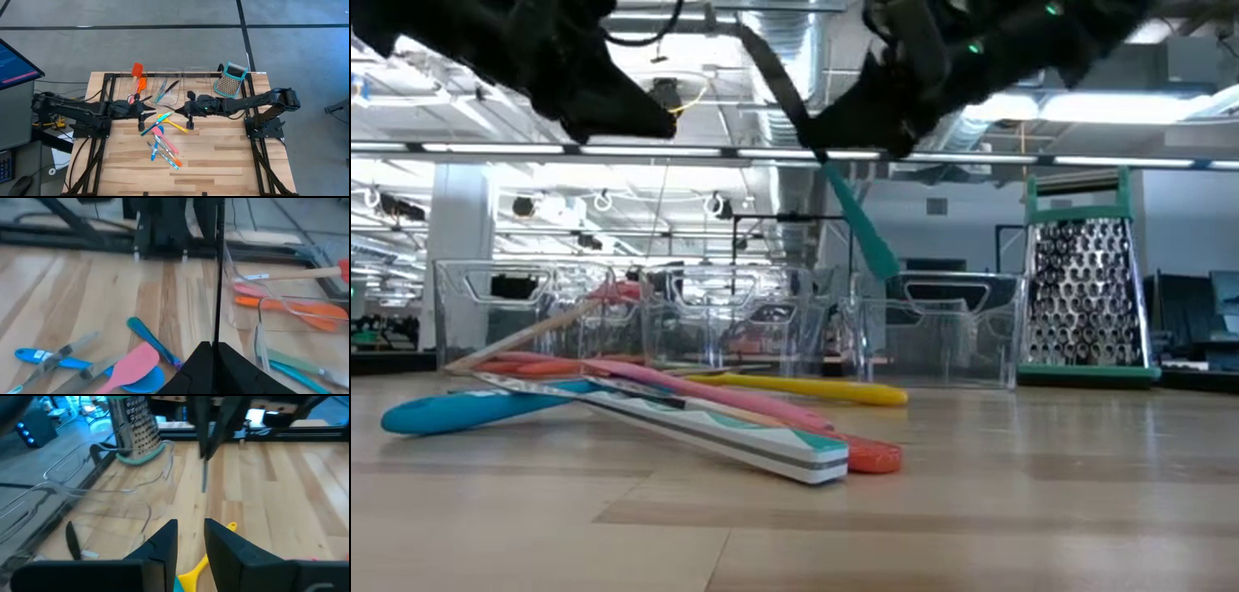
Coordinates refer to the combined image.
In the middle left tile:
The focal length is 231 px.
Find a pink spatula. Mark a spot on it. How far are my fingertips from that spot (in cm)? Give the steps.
Where the fingertips would meet: at (214, 351), depth ≈ 10.9 cm
Pink spatula: at (130, 369), depth ≈ 29.3 cm
Ahead = object depth − fingertip depth = 29.3 − 10.9 = 18.4 cm
Right of the fingertips ≈ -9.0 cm
Down from the fingertips ≈ 5.4 cm
Total distance = √(ahead² + right² + down²) = √(18.4² + (-9.0)² + 5.4²) = 21.2 cm
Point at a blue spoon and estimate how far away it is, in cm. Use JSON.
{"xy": [40, 356], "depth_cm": 29.7}
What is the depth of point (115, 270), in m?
0.47
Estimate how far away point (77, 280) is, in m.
0.43
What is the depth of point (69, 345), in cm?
31.1
